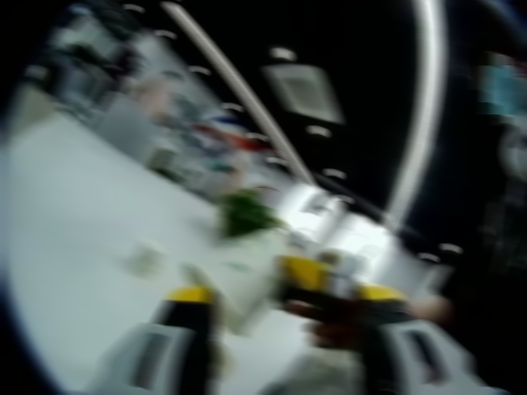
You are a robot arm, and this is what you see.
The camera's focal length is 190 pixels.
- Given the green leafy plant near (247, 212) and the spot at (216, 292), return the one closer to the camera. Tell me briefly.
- It's the spot at (216, 292).
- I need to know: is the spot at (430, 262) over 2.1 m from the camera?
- Yes
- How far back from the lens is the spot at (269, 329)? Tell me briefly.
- The spot at (269, 329) sits about 0.46 m away.
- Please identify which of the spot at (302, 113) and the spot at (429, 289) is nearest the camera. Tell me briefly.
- The nearer one is the spot at (302, 113).
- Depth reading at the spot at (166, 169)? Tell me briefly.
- Around 2.59 m.
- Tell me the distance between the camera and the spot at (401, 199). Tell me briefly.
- That's 2.53 m.
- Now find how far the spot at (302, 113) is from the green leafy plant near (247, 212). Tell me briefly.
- Best guess: 2.32 m.
